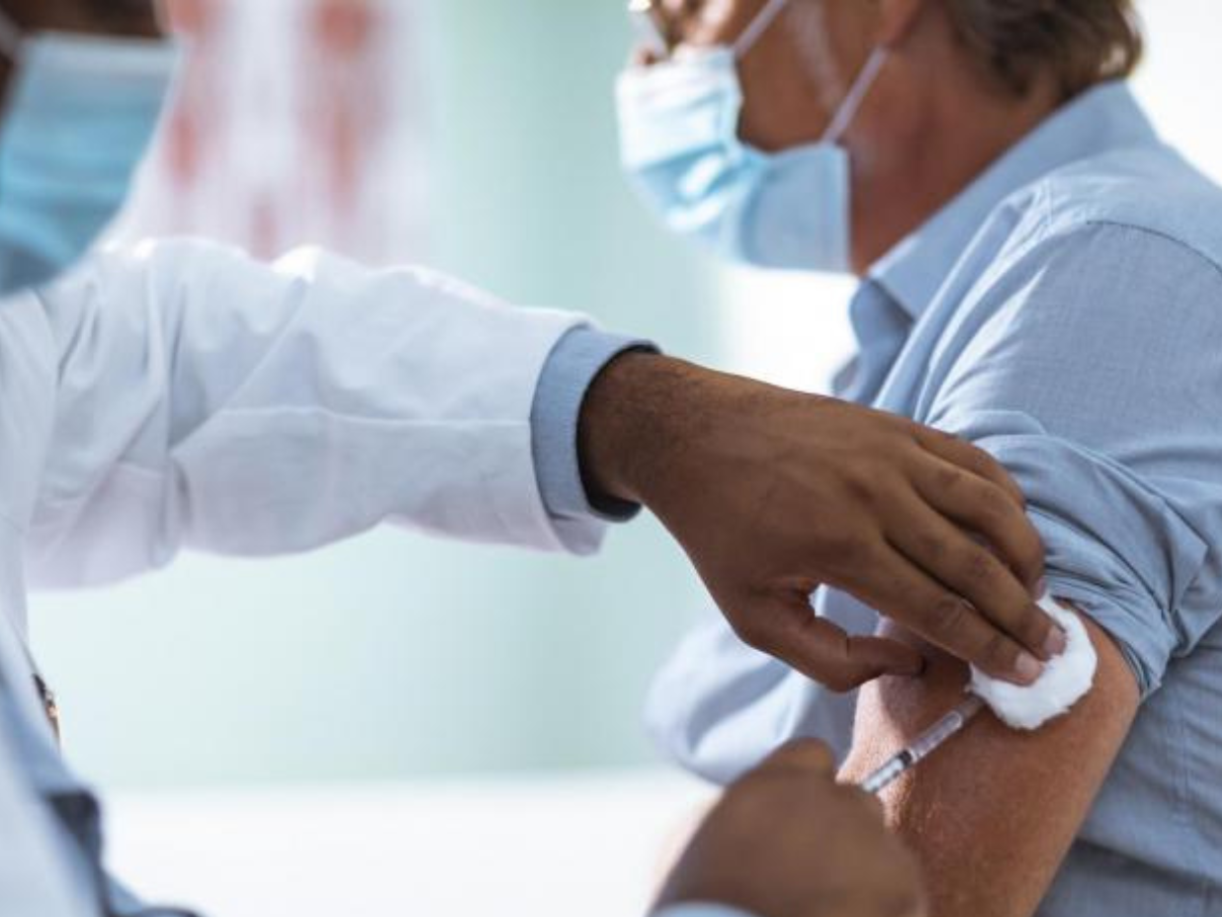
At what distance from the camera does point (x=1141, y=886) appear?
approx. 1024 mm
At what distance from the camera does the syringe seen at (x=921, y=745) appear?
approx. 987 mm
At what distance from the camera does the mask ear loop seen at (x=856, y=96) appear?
approx. 1328 mm
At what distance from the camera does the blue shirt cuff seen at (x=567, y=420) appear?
approx. 1116 mm
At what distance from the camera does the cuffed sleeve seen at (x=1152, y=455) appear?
approx. 1014 mm
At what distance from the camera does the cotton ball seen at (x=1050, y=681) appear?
approx. 964 mm
